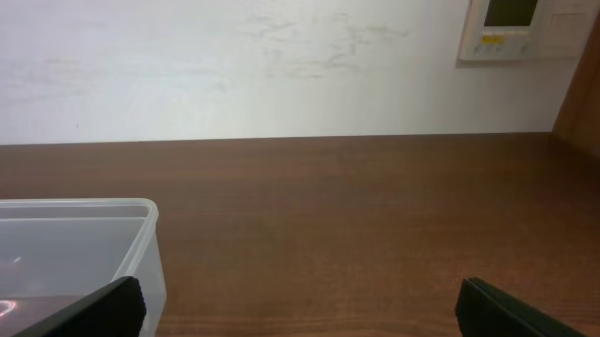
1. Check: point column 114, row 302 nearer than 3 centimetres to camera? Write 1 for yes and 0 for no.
0
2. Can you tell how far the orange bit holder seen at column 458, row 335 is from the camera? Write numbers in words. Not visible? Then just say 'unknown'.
unknown
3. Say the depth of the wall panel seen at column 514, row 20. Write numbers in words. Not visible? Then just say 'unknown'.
fifty-six centimetres
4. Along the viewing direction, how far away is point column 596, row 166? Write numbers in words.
fifty-four centimetres
